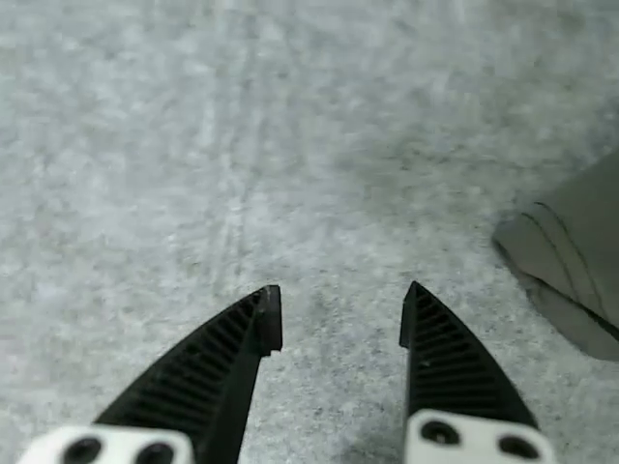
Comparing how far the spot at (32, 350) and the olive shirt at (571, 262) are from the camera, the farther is the spot at (32, 350).
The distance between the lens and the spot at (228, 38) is 13.9 centimetres.
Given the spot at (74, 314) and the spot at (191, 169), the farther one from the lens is the spot at (74, 314).
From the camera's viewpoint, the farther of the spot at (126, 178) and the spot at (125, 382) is the spot at (125, 382).
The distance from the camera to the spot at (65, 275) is 17.1 centimetres.
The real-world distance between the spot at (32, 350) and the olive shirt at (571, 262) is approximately 21.4 centimetres.
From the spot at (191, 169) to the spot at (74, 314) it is 8.0 centimetres.
